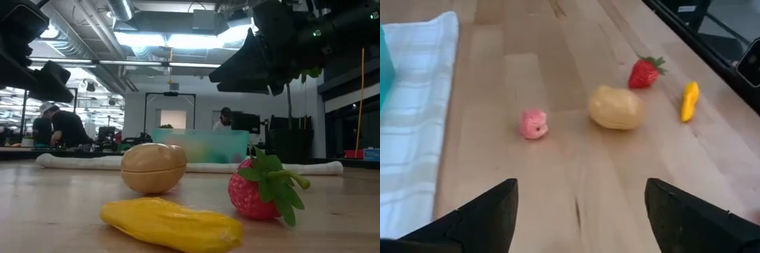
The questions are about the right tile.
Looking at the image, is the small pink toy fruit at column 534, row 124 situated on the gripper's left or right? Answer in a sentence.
Horizontally, the small pink toy fruit at column 534, row 124 is offset from the gripper to the left.

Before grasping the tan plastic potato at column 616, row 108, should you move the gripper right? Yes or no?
yes

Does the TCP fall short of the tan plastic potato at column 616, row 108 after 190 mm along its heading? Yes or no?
no

